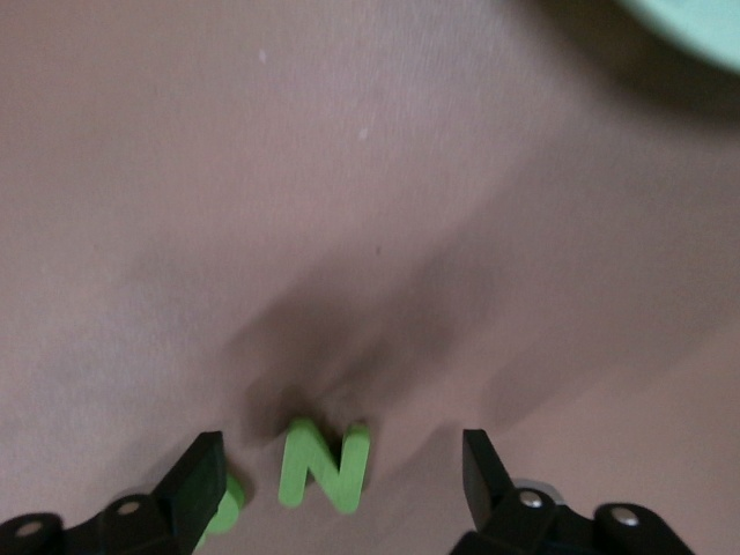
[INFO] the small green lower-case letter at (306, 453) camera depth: 6.2 inches
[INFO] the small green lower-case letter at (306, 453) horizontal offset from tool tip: left: 0.5 inches
